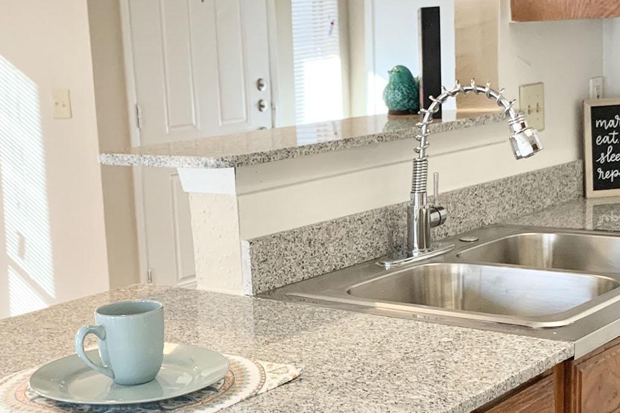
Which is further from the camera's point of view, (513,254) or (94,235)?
(94,235)

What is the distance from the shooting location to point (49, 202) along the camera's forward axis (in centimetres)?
469

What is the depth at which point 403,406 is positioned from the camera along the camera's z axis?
1333 mm

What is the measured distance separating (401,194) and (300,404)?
1.05 metres

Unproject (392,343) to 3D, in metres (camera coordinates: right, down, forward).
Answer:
(0.12, 0.20, 1.61)

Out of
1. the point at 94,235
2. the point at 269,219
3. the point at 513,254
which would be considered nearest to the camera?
the point at 269,219

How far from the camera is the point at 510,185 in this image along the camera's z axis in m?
2.70

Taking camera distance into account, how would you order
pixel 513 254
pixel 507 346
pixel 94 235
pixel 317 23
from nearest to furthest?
pixel 507 346 < pixel 513 254 < pixel 94 235 < pixel 317 23

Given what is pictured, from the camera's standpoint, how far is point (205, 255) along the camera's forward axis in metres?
2.00

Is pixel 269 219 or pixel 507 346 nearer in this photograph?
pixel 507 346

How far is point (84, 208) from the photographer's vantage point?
14.9 feet

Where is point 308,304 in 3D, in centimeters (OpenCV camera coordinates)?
(0, 17, 187)

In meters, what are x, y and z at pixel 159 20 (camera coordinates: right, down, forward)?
(-0.64, -0.78, 4.65)

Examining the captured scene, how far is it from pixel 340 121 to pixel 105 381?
129cm

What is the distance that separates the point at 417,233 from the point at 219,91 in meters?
2.86

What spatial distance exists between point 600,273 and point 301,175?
0.74 meters

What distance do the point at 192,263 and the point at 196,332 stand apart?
10.6 feet

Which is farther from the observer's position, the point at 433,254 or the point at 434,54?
the point at 434,54

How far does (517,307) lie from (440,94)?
0.54 metres

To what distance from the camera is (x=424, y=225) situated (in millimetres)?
2245

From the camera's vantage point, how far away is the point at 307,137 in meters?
2.16

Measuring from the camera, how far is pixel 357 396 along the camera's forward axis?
1373 mm

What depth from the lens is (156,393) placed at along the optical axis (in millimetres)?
1313
